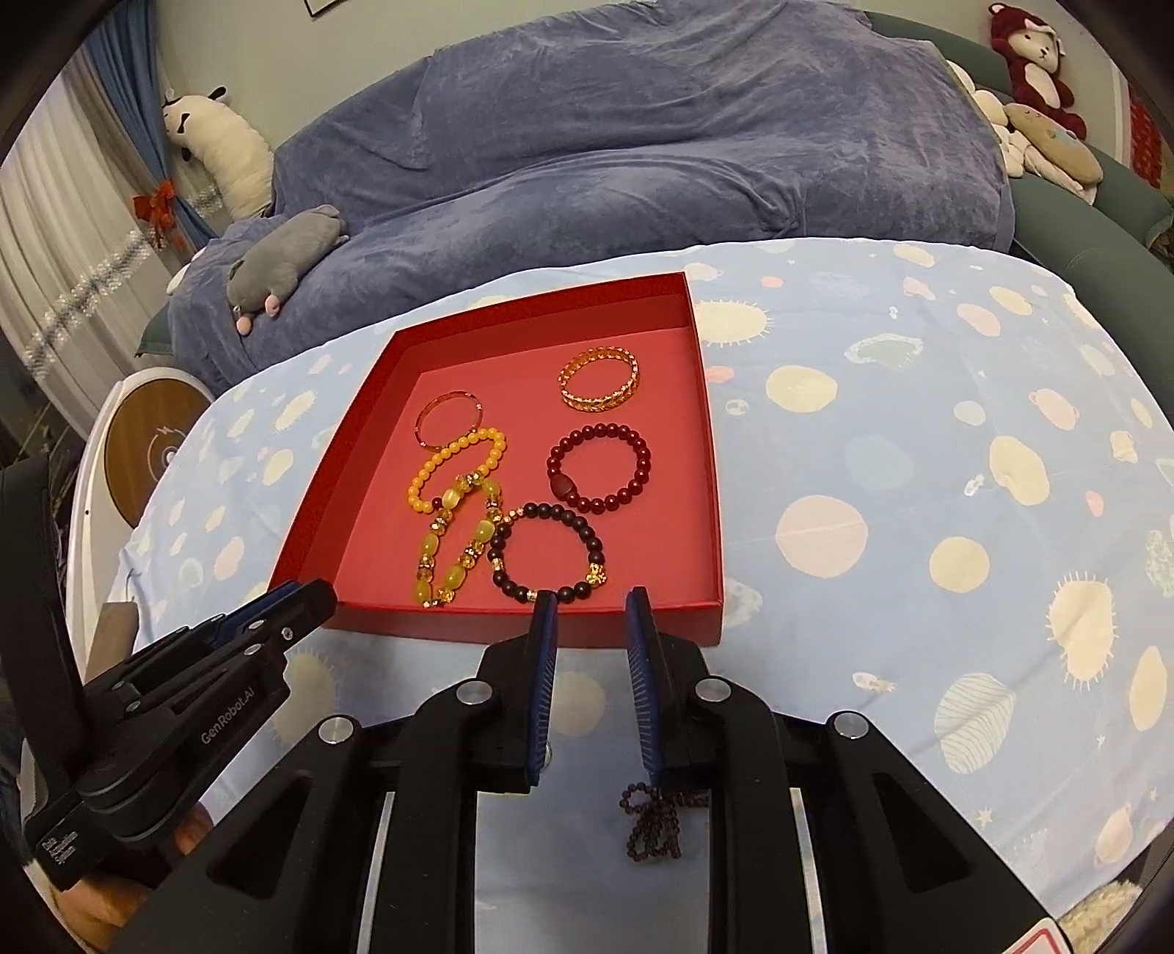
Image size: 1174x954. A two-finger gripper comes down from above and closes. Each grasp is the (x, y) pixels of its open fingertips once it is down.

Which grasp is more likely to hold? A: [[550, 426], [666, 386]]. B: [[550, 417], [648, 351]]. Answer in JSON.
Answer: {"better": "B", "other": "slips"}

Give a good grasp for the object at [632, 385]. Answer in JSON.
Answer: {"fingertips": [[547, 396], [652, 365]]}

